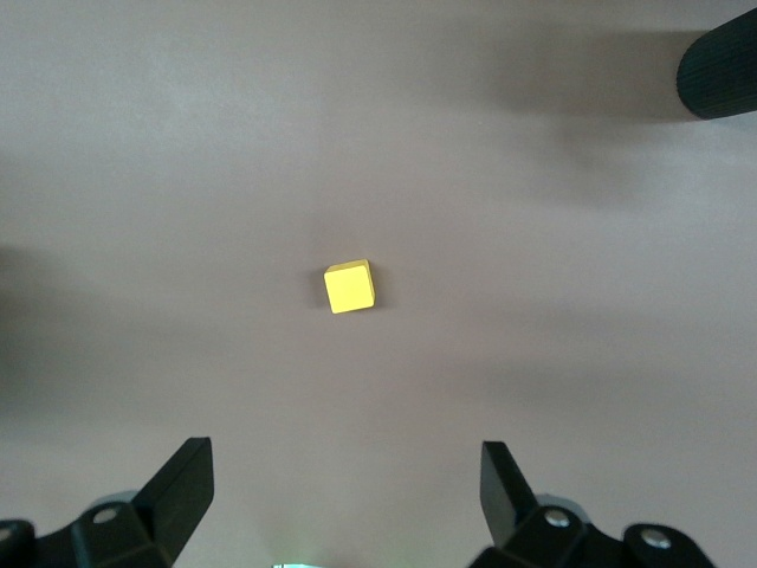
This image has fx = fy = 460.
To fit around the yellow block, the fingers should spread 5.2 cm.
